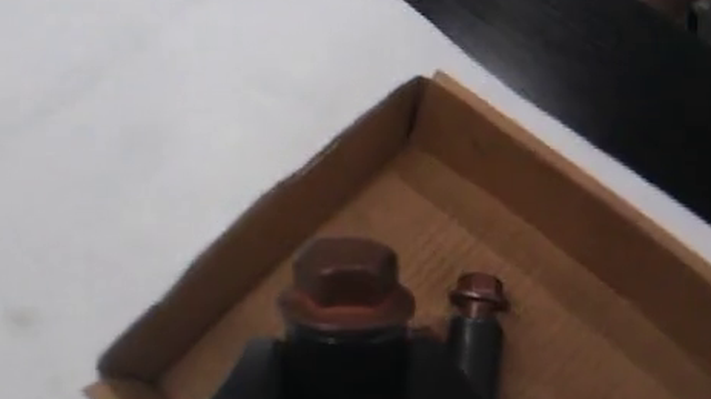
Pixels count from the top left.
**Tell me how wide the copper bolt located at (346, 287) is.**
1.5 centimeters

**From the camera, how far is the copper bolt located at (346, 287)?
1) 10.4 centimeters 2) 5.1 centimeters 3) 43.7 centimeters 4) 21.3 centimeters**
1

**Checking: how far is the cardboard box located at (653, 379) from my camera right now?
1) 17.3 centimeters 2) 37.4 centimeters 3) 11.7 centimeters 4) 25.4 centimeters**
4

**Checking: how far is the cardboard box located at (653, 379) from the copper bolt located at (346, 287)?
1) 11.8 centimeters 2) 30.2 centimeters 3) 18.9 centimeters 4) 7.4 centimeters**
3

